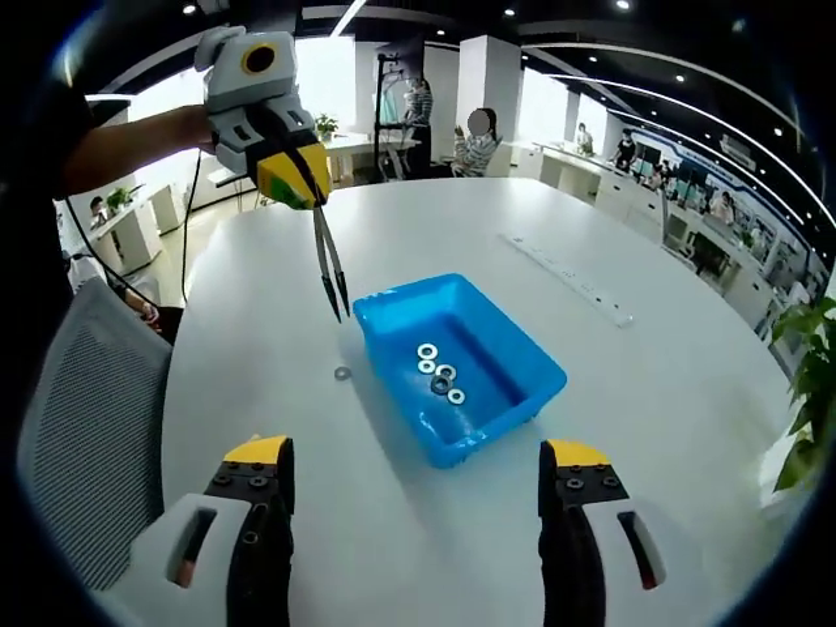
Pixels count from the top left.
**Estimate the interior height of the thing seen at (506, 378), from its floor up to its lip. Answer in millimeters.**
50 millimeters

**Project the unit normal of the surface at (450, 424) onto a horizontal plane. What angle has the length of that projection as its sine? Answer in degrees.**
1 degree

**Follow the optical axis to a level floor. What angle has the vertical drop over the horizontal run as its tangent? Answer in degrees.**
41 degrees

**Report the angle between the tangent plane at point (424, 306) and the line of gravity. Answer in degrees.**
10 degrees

